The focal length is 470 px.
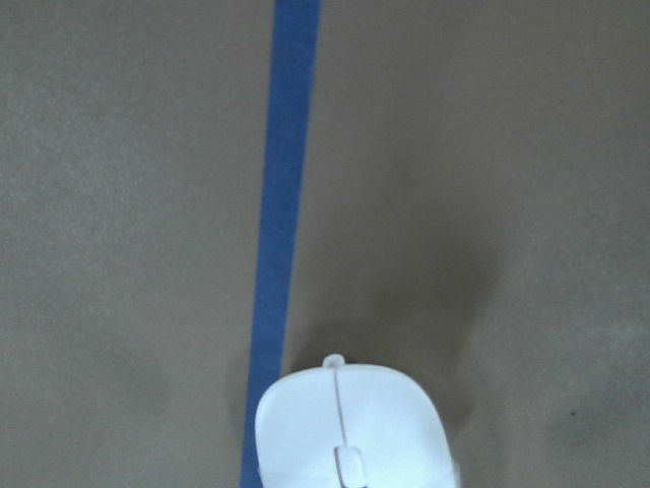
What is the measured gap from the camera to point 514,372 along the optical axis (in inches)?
5.82

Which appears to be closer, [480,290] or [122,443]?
[480,290]

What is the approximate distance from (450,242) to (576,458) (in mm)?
96

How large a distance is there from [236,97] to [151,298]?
0.068 m

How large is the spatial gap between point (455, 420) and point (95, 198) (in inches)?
5.19

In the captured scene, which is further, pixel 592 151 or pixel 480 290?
pixel 480 290

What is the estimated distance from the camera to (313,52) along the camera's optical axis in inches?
4.34

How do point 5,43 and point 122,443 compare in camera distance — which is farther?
point 122,443

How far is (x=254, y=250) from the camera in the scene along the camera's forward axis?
0.444 feet

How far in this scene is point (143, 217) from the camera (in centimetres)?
13.3

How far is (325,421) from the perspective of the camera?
5.43 inches

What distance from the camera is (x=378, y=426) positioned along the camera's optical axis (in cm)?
13.7

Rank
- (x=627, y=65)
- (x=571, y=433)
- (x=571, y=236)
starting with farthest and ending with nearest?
(x=571, y=433)
(x=571, y=236)
(x=627, y=65)

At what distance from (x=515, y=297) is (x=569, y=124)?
0.050m

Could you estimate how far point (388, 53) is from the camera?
0.109 m

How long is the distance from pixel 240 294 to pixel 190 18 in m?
0.075

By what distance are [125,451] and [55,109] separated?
127 mm

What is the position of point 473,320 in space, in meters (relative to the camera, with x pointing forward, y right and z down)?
(0.141, 0.044, 0.022)

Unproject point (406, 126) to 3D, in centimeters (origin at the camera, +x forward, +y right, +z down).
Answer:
(11.7, 2.0, -2.9)

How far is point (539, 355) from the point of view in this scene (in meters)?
0.144

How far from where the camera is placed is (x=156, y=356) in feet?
0.511

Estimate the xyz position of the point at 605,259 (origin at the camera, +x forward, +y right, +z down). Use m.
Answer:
(0.129, 0.077, 0.004)

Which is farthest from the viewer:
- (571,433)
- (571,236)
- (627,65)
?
(571,433)
